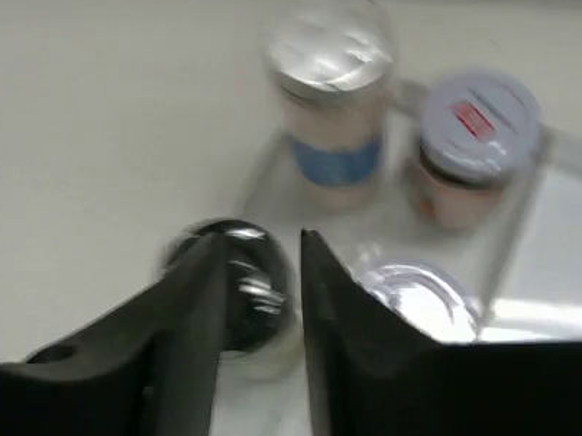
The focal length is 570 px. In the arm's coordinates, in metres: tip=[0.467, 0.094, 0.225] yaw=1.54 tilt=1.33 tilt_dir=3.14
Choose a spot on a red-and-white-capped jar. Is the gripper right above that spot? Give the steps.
Red-and-white-capped jar: at (477, 131)
Where the gripper would land: (315, 359)
Gap right in the image: about 0.086 m
Gap up in the image: about 0.090 m
Image right, in the arm's axes = (cos(yaw), sin(yaw)) = (cos(1.54), sin(1.54)) = (0.031, 1.000)
Image up, in the arm's axes = (-sin(yaw), cos(yaw)) = (-1.000, 0.031)
Move = gap right * image right + gap up * image up = 0.086 * (0.031, 1.000) + 0.090 * (-1.000, 0.031) = (-0.087, 0.089) m
New position = tip + move = (0.467, 0.094) + (-0.087, 0.089) = (0.380, 0.183) m
Distance to move = sqrt((-0.087)^2 + 0.089^2) = 0.124 m
Lined up (within 0.02 m)? 0.124 >= 0.02, so no
